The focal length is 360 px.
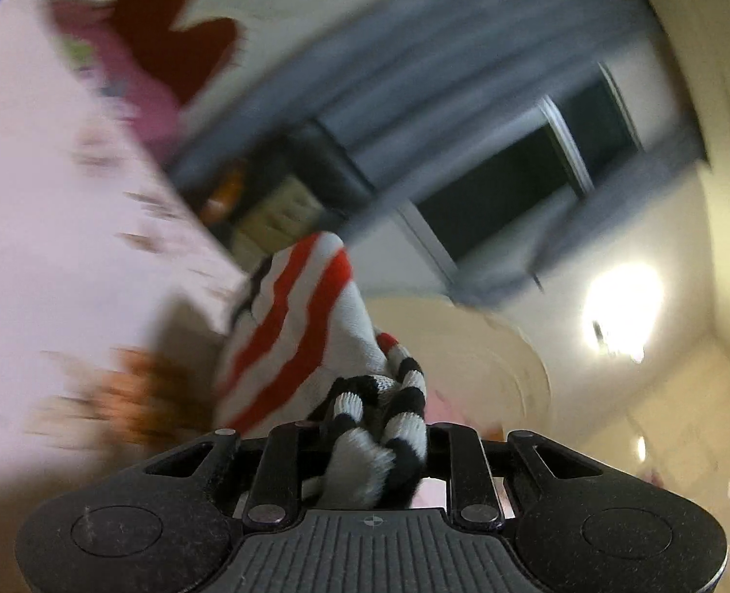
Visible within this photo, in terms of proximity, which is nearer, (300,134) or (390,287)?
(300,134)

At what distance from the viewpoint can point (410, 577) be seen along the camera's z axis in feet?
0.147

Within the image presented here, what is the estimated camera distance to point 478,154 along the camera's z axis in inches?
61.46

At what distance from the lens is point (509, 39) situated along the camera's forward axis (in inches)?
46.34

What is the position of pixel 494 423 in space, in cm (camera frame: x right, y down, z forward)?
(85.8, 83.5, 220.4)

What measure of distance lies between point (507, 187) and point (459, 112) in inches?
20.19

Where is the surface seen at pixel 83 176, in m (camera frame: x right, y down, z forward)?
(-0.252, -0.113, 0.240)

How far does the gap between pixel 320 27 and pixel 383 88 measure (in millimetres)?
404

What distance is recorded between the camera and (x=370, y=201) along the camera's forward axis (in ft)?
4.515

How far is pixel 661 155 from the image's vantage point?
138.6 centimetres

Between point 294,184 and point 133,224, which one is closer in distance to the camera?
point 133,224

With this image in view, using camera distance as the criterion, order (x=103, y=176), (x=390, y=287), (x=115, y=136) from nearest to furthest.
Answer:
(x=103, y=176) < (x=115, y=136) < (x=390, y=287)

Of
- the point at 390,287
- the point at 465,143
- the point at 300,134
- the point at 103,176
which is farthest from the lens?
the point at 390,287

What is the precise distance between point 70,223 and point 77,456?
0.175 metres

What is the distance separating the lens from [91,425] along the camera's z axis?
0.151 meters

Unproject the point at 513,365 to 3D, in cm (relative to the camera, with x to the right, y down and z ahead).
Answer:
(87.6, 40.0, 199.4)

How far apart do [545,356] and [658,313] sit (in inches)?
39.09

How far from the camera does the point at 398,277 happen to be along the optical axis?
179.1 centimetres

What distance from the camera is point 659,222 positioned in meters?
1.638

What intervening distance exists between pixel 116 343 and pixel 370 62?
1379mm

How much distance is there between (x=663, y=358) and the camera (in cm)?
215.6

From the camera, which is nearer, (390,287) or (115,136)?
(115,136)

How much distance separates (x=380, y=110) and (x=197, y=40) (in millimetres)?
835
